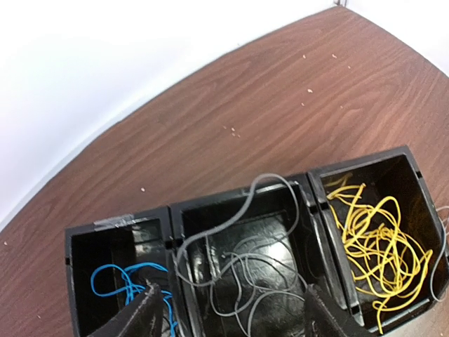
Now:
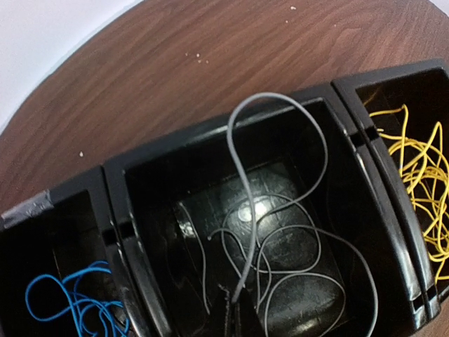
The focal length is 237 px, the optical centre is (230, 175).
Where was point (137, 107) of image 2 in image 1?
[187, 163]
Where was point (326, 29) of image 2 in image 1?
[333, 110]
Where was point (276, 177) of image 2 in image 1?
[275, 225]
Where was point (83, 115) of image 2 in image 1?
[146, 161]
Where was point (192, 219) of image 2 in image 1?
[215, 244]
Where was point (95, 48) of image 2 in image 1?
[157, 107]
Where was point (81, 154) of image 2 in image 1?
[143, 190]
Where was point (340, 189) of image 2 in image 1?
[306, 237]
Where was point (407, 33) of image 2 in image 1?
[407, 108]
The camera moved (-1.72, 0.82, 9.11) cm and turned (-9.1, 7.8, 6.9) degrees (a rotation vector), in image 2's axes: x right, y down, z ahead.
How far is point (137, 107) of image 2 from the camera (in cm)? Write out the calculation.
Same point in image 1: (187, 163)
Lens distortion: too large to triangulate
Estimated depth ≈ 19.5 cm
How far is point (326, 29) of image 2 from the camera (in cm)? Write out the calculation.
Same point in image 1: (333, 110)
Lens distortion: too large to triangulate
Estimated depth ≈ 21.9 cm
